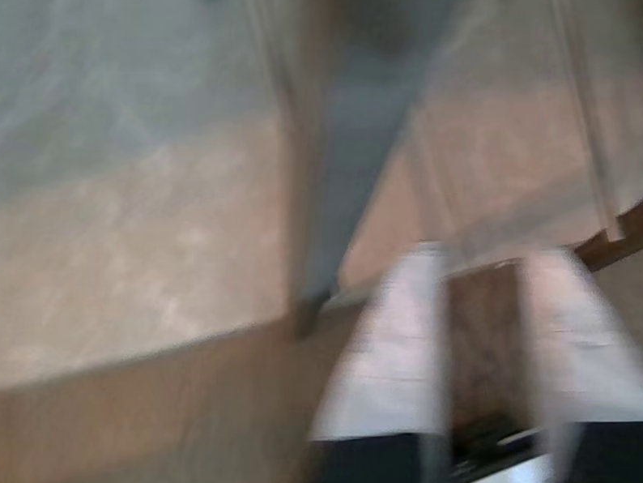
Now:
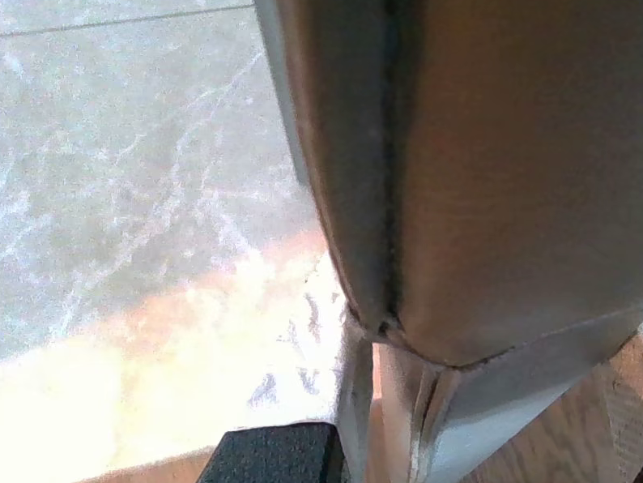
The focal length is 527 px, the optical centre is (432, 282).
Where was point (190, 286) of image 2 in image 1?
[81, 181]
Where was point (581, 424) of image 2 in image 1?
[503, 338]
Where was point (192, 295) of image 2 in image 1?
[84, 192]
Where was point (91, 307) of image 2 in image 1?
out of view
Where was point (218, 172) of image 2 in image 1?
[110, 46]
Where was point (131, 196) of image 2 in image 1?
out of view
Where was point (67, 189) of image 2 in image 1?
out of view
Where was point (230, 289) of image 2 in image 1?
[131, 187]
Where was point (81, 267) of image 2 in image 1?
out of view
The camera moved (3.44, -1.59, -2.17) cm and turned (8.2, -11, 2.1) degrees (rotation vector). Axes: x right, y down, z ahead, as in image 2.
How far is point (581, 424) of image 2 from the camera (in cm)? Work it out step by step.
Same point in image 1: (503, 338)
Lens distortion: small
Corrected for the turn = (503, 338) rotated by (-8.2, 11, -2.1) degrees = (617, 416)
Parallax in x = 617 - 581 = 36 px
Pixels from centre = 617 - 432 = 185 px
Depth = (focal length × move right - pixels from centre × move ahead) / parallax = (527 × 3.44 - 185 × (-2.17)) / 36 = (1812.88 - (-401.45)) / 36 = 2214.33 / 36 = 61.5 cm
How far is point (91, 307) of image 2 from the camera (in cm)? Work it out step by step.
Same point in image 1: out of view, so can't triangulate
Depth ≈ 58.4 cm
